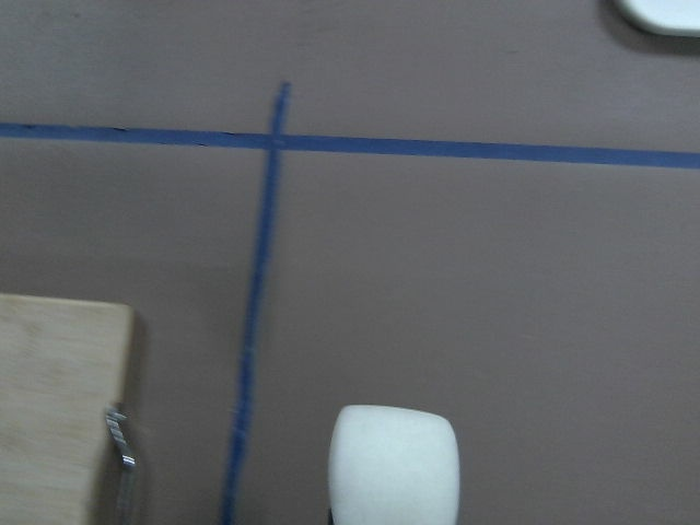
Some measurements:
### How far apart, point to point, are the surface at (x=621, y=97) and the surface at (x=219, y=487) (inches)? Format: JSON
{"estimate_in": 13.2}

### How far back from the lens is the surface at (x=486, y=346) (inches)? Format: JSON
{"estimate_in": 11.8}

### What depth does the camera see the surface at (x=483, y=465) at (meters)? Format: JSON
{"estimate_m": 0.292}

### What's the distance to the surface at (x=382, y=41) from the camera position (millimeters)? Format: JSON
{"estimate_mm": 321}

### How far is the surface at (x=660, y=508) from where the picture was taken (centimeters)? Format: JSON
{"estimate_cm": 28.5}

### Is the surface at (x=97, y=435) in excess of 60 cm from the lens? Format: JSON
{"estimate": false}

